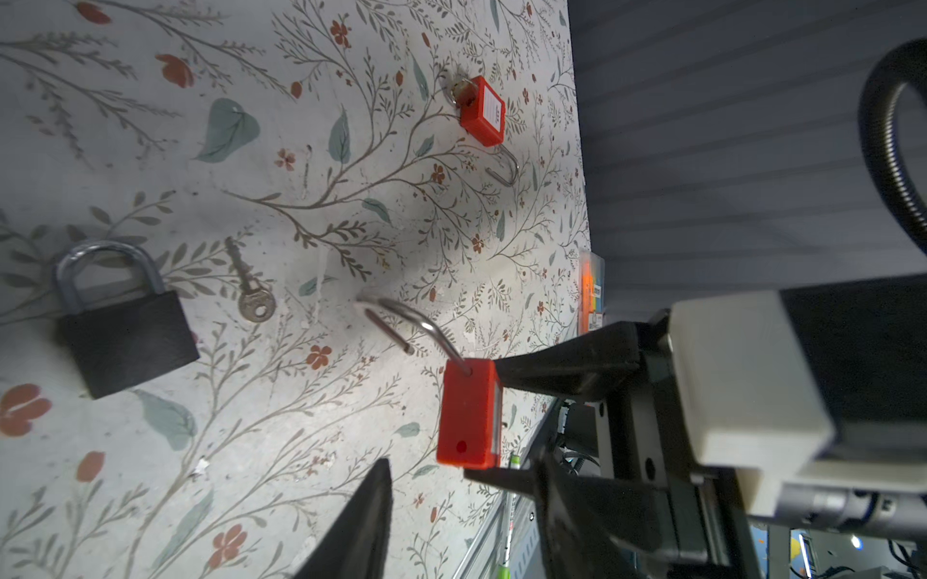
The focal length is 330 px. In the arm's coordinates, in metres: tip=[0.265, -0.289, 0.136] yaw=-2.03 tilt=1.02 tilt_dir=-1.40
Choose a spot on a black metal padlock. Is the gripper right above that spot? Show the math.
Black metal padlock: pixel (130, 340)
Going straight down, the gripper lands at: (269, 406)
Offset right in the picture: about -0.054 m
Offset up in the picture: about 0.036 m
Picture right, in the arm's axes = (cos(yaw), sin(yaw)) = (cos(-2.03), sin(-2.03)) = (-0.443, -0.896)
Picture up, in the arm's axes = (-sin(yaw), cos(yaw)) = (0.896, -0.443)
Move = offset right * picture right + offset up * picture up = -0.054 * (-0.443, -0.896) + 0.036 * (0.896, -0.443) = (0.056, 0.032) m
New position = tip + move = (0.265, -0.289) + (0.056, 0.032) = (0.321, -0.257) m
Length of the move = sqrt(0.056^2 + 0.032^2) = 0.064 m
Lined up (within 0.02 m)? 0.064 >= 0.02, so no
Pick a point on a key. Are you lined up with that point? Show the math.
Key: pixel (256, 300)
Going straight down, the gripper lands at: (269, 406)
Offset right in the picture: about -0.009 m
Offset up in the picture: about 0.050 m
Picture right, in the arm's axes = (cos(yaw), sin(yaw)) = (cos(-2.03), sin(-2.03)) = (-0.443, -0.896)
Picture up, in the arm's axes = (-sin(yaw), cos(yaw)) = (0.896, -0.443)
Move = offset right * picture right + offset up * picture up = -0.009 * (-0.443, -0.896) + 0.050 * (0.896, -0.443) = (0.049, -0.014) m
New position = tip + move = (0.265, -0.289) + (0.049, -0.014) = (0.314, -0.303) m
Length of the move = sqrt(0.049^2 + (-0.014)^2) = 0.051 m
Lined up (within 0.02 m)? 0.051 >= 0.02, so no
